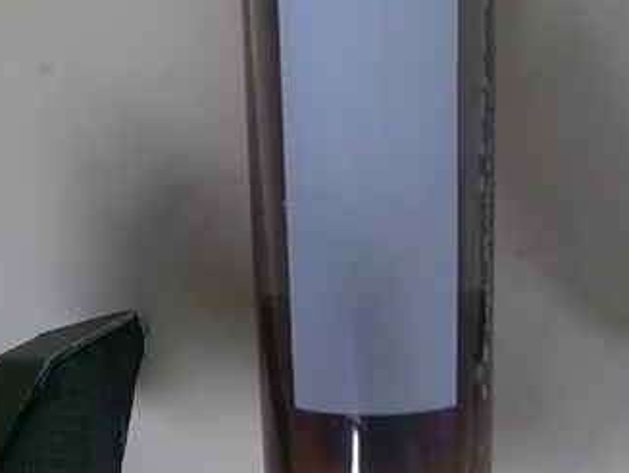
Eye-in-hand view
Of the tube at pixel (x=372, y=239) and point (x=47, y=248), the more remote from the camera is point (x=47, y=248).
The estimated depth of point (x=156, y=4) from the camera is 10 cm.
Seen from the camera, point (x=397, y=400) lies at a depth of 8 cm.
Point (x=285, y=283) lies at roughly 9 cm from the camera.
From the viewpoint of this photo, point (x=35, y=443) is 7 cm away.
